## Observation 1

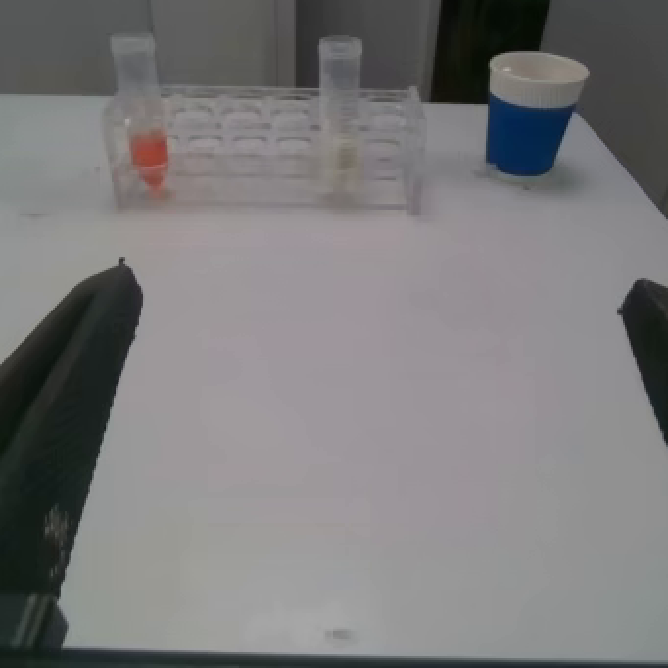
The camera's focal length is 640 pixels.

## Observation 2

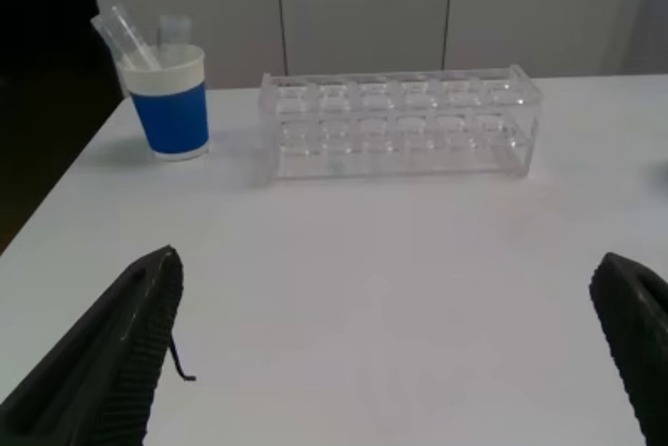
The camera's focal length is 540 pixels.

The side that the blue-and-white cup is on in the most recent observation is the left.
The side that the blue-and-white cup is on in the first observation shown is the right.
